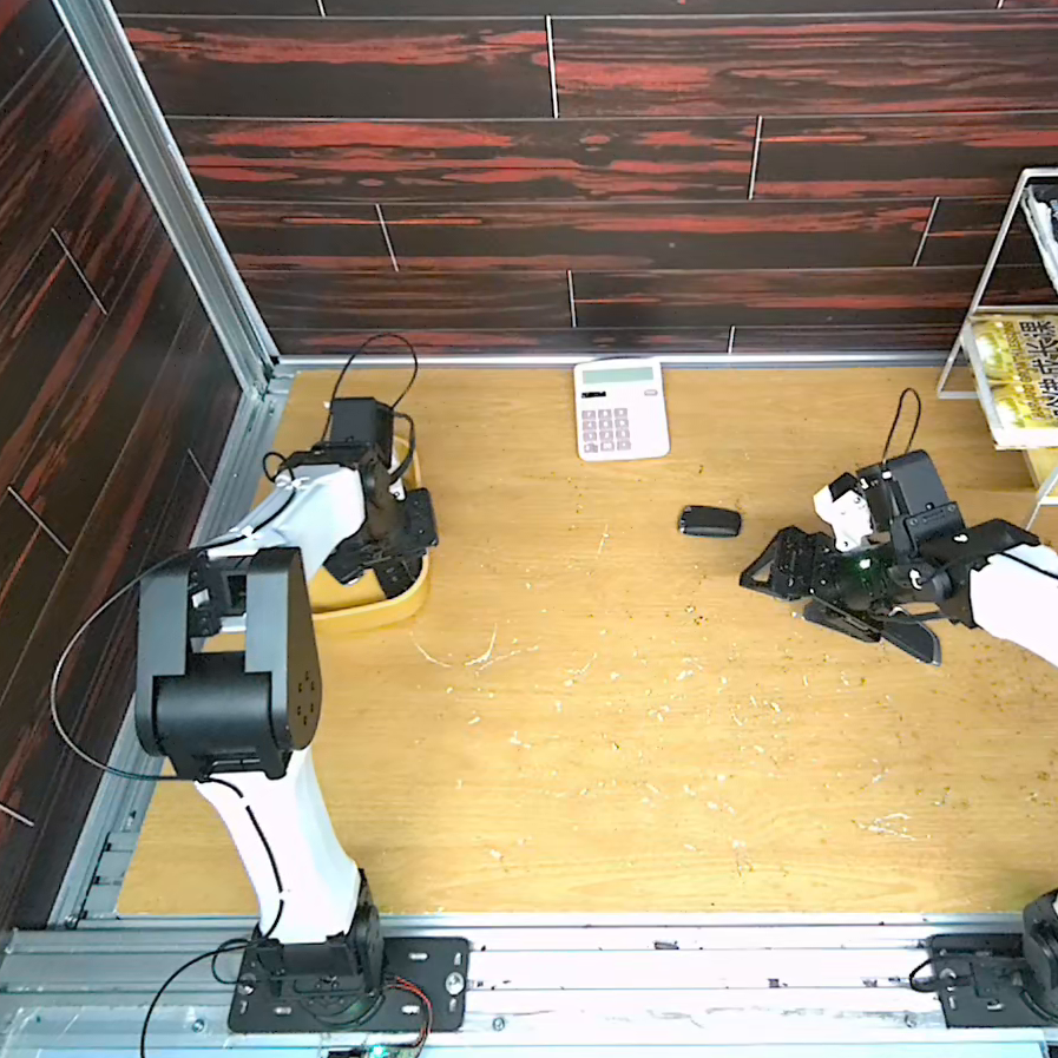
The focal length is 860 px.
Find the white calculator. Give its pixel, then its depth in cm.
(619, 403), 116.1 cm
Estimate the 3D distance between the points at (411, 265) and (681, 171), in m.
0.377
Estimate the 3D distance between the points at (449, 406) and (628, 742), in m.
0.536
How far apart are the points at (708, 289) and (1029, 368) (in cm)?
41.6
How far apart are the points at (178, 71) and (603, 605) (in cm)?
74.1
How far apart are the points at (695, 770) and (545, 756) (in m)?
0.154
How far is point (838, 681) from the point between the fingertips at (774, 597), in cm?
13.0
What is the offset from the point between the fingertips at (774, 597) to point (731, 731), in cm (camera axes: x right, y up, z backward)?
-4.2, -14.2, -1.0
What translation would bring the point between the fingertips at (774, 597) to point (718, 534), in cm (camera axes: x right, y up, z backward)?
-4.0, 4.8, -16.3
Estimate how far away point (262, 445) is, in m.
1.159
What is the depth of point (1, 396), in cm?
74.0
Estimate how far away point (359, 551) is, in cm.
89.8
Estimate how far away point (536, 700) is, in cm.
92.6
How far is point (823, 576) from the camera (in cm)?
79.4
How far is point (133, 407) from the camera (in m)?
0.987
